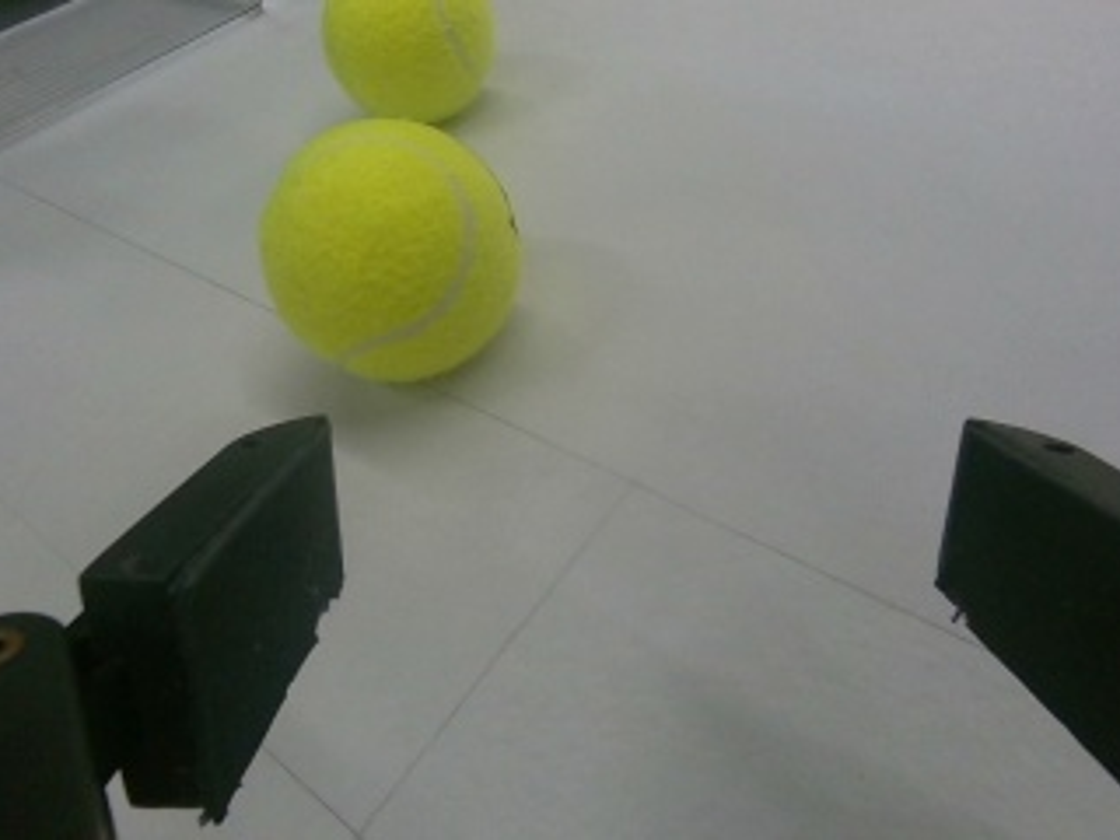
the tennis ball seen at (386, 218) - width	6cm
